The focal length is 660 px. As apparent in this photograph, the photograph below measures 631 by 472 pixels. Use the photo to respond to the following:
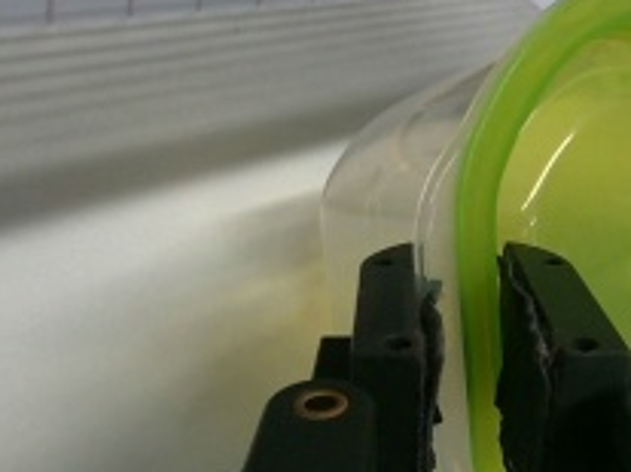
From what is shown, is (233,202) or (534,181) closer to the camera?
(534,181)

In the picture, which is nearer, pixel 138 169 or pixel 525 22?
pixel 138 169

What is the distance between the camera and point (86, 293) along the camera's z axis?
161 mm

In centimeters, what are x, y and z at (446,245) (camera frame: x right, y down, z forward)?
(2.1, 0.1, 10.6)

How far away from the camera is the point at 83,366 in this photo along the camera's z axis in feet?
0.49

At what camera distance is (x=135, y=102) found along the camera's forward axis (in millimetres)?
209

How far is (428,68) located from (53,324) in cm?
17.6

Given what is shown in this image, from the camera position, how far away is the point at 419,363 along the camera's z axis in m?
0.08

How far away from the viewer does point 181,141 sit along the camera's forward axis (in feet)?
0.67

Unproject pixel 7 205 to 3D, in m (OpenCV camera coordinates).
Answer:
(-0.074, -0.007, 0.172)

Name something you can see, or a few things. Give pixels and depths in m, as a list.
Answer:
- green lid (608, 202): 0.142 m

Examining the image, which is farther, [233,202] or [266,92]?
[266,92]

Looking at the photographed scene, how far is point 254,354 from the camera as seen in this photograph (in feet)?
0.53

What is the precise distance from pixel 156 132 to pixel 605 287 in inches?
5.23

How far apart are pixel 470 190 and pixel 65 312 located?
0.324ft

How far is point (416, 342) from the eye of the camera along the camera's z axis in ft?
0.26

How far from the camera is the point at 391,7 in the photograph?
291mm

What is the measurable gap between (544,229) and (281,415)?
88mm
